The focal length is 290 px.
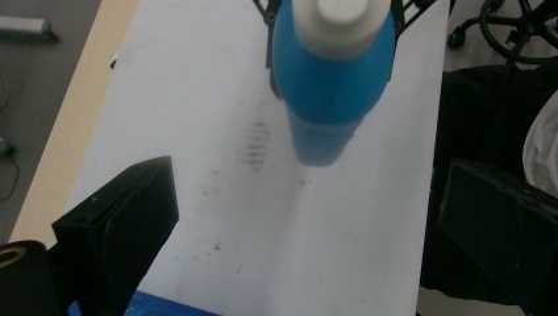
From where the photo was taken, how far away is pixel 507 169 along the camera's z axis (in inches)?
17.41

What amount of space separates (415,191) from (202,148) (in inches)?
11.80

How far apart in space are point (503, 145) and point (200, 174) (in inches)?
18.51

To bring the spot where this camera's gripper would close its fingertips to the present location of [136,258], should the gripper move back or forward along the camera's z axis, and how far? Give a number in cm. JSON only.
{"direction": "back", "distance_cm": 4.0}

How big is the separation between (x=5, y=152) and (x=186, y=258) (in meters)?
1.416

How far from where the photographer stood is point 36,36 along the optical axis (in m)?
1.372

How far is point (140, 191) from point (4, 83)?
1844 millimetres

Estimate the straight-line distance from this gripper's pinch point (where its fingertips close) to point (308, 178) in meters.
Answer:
0.279

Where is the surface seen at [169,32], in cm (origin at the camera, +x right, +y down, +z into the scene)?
(-18.3, -20.9, 47.2)

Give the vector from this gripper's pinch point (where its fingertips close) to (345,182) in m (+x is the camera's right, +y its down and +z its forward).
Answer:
(0.079, 0.025, 0.270)

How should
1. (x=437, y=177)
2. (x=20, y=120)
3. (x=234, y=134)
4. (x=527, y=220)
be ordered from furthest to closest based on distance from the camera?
(x=20, y=120) > (x=437, y=177) > (x=234, y=134) > (x=527, y=220)

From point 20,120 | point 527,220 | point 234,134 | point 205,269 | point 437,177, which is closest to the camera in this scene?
point 527,220

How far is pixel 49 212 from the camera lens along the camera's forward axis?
0.434 meters

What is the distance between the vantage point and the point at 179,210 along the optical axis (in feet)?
1.318

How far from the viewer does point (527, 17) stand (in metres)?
0.948

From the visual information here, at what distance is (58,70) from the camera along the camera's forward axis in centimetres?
133.5

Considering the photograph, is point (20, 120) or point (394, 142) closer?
point (394, 142)

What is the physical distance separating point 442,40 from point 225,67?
1.065 ft

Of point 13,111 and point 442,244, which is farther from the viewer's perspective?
point 13,111

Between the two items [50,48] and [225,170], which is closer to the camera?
[225,170]

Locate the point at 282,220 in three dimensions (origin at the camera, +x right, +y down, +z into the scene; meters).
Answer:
(0.004, 0.083, 0.382)

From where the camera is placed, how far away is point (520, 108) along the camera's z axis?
0.449 metres

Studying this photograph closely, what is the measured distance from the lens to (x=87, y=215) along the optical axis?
0.062 metres

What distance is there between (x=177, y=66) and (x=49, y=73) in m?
1.302

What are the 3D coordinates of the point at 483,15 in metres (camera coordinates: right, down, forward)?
(0.695, -0.487, 0.965)

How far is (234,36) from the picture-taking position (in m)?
0.455

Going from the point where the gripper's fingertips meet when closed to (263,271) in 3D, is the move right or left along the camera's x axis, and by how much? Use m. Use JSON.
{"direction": "left", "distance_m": 0.030}
